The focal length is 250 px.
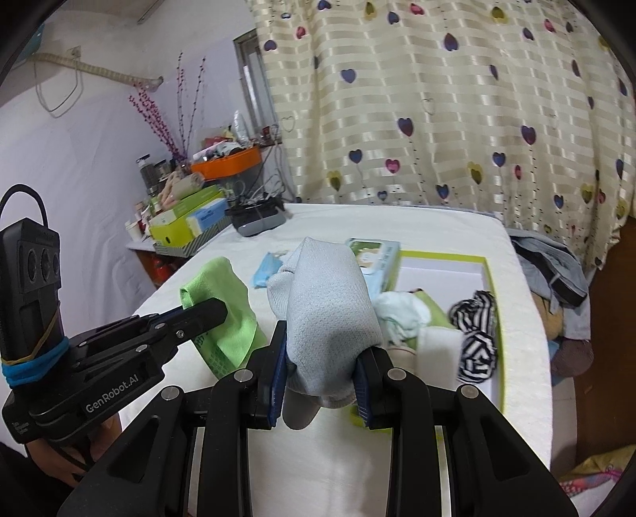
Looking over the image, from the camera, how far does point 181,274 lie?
1.825ft

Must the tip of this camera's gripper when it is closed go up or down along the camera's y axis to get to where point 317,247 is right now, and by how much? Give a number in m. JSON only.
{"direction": "up", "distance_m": 0.047}

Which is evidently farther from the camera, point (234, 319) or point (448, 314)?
point (448, 314)

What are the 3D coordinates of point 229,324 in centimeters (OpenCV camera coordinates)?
(-6.2, 4.2, 16.5)

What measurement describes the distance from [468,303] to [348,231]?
34.0 centimetres

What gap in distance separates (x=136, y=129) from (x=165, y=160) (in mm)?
275

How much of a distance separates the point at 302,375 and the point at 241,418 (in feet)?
0.131

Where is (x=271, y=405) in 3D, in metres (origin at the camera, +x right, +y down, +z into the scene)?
(-0.014, 0.045, 0.069)

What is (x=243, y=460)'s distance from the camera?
4.7cm

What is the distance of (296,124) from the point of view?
0.668 metres

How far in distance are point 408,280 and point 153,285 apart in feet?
4.389

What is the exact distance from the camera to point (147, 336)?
0.350ft

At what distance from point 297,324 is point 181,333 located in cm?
7.7

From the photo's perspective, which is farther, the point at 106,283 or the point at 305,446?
the point at 106,283

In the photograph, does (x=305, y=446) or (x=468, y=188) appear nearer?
(x=305, y=446)

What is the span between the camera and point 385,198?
2.574ft

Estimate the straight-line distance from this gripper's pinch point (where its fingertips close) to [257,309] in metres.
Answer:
0.286

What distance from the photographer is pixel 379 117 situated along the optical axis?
64.6cm

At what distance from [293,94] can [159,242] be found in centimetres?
65.8

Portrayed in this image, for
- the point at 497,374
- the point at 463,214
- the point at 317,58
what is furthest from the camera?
the point at 317,58

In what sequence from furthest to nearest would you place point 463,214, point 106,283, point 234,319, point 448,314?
point 106,283
point 463,214
point 448,314
point 234,319

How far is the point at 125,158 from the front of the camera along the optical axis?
2.864 feet

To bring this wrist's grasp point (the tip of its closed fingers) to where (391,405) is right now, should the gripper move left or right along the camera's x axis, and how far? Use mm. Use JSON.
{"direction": "right", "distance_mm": 23}

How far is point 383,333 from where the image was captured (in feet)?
0.786

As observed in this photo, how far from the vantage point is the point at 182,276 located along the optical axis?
0.543 metres

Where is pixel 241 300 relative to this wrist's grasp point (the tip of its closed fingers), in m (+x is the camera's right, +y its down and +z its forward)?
(-0.058, -0.011, 0.051)

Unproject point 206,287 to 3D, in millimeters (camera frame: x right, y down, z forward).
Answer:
(-74, 14, 152)
